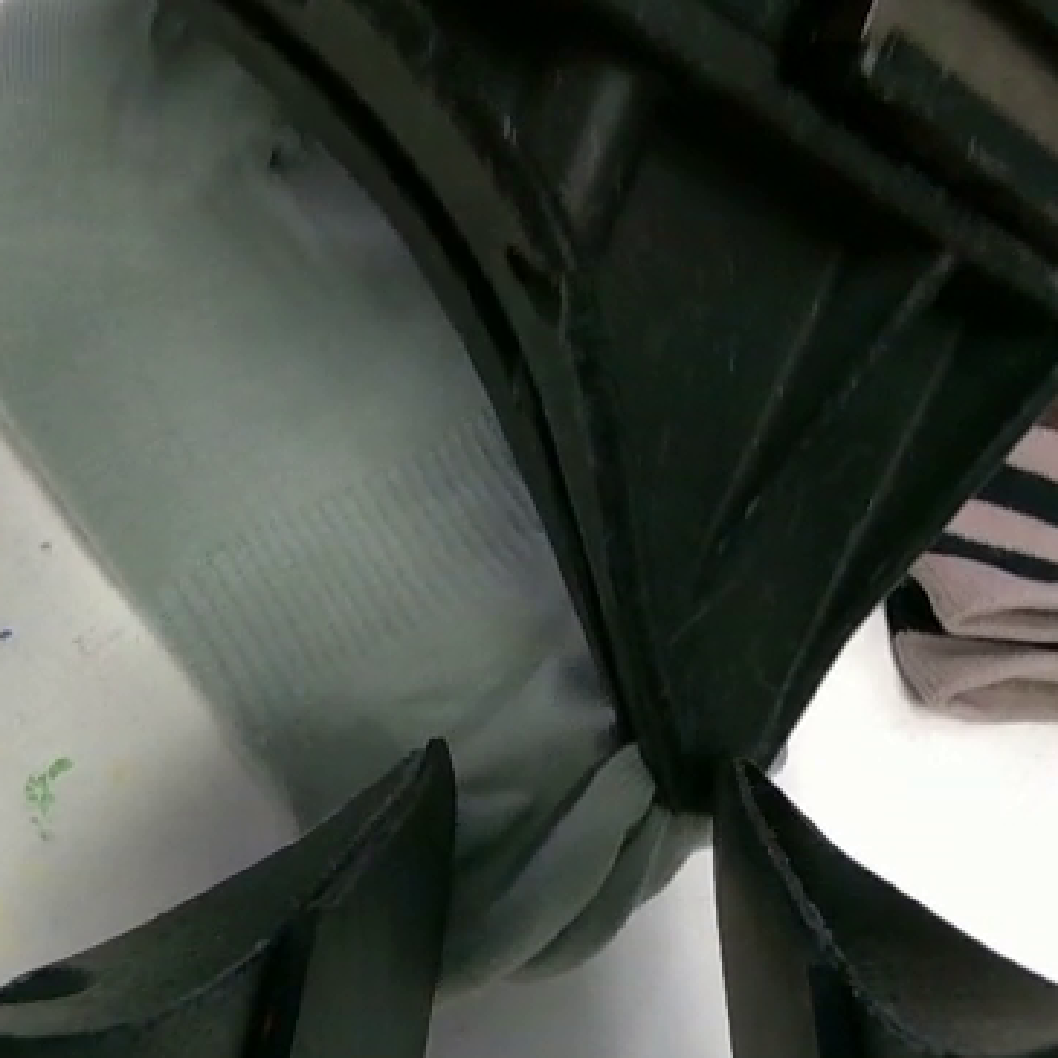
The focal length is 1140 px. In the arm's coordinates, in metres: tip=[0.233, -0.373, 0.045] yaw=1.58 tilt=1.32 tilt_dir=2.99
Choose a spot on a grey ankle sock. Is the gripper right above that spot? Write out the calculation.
Grey ankle sock: pixel (175, 302)
Going straight down, the gripper lands at: (534, 800)
Offset right in the picture ≈ -0.057 m
Offset up in the picture ≈ 0.071 m
Picture right, in the arm's axes = (cos(yaw), sin(yaw)) = (cos(1.58), sin(1.58)) = (-0.009, 1.000)
Picture up, in the arm's axes = (-sin(yaw), cos(yaw)) = (-1.000, -0.009)
Move = offset right × picture right + offset up × picture up = -0.057 × (-0.009, 1.000) + 0.071 × (-1.000, -0.009) = (-0.070, -0.058) m
Target = tip + move = (0.233, -0.373) + (-0.070, -0.058) = (0.163, -0.431) m
Length of the move = √((-0.070)² + (-0.058)²) = 0.091 m
Lined up (within 0.02 m)? 0.091 ≥ 0.02, so no
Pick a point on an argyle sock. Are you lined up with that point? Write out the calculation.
Argyle sock: pixel (998, 615)
Going straight down, the gripper lands at: (534, 800)
Offset right in the picture ≈ 0.104 m
Offset up in the picture ≈ 0.054 m
Picture right, in the arm's axes = (cos(yaw), sin(yaw)) = (cos(1.58), sin(1.58)) = (-0.009, 1.000)
Picture up, in the arm's axes = (-sin(yaw), cos(yaw)) = (-1.000, -0.009)
Move = offset right × picture right + offset up × picture up = 0.104 × (-0.009, 1.000) + 0.054 × (-1.000, -0.009) = (-0.055, 0.104) m
Target = tip + move = (0.233, -0.373) + (-0.055, 0.104) = (0.178, -0.269) m
Length of the move = √((-0.055)² + 0.104²) = 0.118 m
Lined up (within 0.02 m)? 0.118 ≥ 0.02, so no
